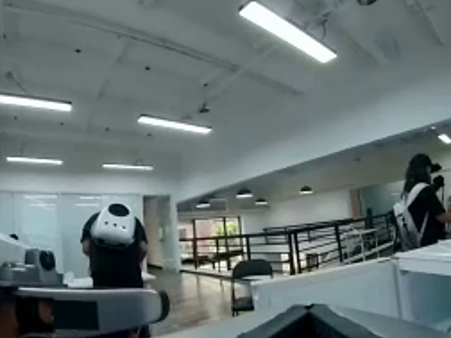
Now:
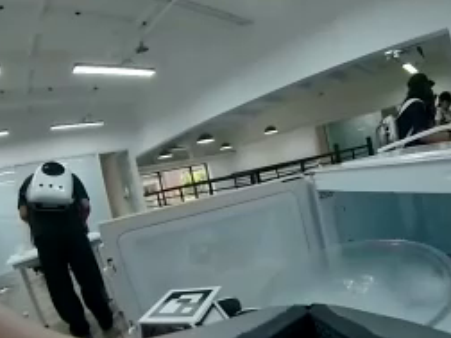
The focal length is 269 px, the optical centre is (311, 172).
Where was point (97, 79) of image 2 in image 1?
[155, 129]
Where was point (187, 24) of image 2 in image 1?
[244, 89]
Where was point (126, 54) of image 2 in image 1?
[186, 111]
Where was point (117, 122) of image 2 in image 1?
[164, 168]
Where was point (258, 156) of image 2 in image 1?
[291, 214]
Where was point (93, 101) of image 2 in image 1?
[146, 146]
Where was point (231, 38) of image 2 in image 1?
[282, 106]
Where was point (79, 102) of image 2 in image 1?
[133, 146]
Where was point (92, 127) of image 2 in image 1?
[141, 170]
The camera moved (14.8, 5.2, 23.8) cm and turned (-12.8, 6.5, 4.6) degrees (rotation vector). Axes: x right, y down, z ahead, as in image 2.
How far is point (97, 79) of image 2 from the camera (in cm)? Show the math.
Match in image 1: (155, 129)
Lens distortion: too large to triangulate
Depth by eye ≈ 462.5 cm
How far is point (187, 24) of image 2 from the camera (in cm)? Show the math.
Match in image 1: (244, 89)
Lens distortion: too large to triangulate
Depth by eye ≈ 379.1 cm
